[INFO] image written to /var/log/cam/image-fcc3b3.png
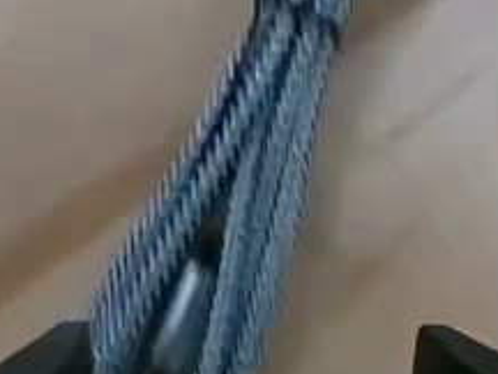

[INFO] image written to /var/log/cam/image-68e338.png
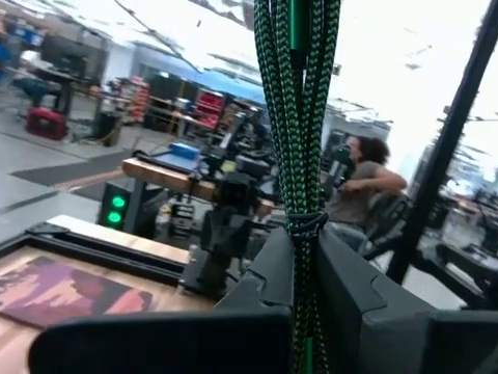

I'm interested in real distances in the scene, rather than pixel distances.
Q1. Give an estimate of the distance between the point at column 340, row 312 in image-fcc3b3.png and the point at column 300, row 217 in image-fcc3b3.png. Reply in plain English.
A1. Close to 1.8cm.

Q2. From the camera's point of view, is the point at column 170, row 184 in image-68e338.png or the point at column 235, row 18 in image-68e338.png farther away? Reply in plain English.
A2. I'd go with the point at column 235, row 18 in image-68e338.png.

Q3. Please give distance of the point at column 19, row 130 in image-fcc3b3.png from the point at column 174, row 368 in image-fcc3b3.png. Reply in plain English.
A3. Roughly 4.9cm in a straight line.

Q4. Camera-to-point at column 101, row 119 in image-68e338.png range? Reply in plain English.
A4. Maybe 564.8cm.

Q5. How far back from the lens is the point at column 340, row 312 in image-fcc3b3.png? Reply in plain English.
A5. Its depth is about 13.2cm.

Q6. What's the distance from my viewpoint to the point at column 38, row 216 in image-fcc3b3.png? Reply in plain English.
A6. The camera is 12.7cm from the point at column 38, row 216 in image-fcc3b3.png.

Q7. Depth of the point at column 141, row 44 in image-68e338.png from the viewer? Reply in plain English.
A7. That's 547.7cm.

